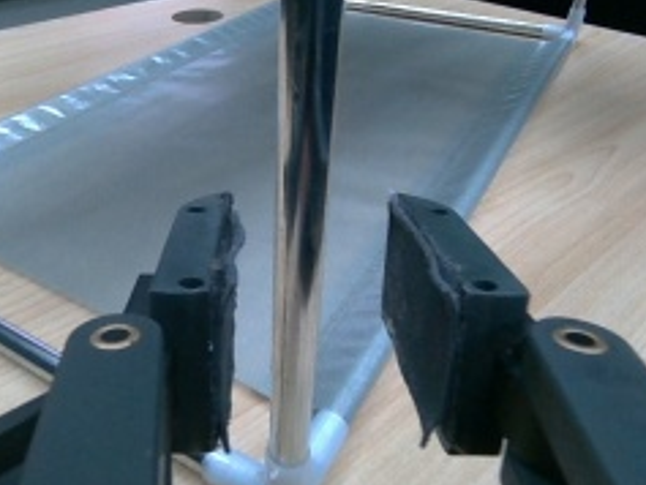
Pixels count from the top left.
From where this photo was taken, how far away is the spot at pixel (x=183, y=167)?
It's roughly 0.313 m from the lens.
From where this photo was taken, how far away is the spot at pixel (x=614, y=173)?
It's roughly 0.333 m from the lens.
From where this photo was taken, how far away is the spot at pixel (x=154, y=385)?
It's roughly 0.061 m from the lens.
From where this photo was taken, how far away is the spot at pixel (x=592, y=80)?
It's roughly 0.445 m from the lens.
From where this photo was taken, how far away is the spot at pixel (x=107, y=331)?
It's roughly 0.070 m from the lens.
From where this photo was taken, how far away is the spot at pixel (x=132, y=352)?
It's roughly 0.066 m from the lens.
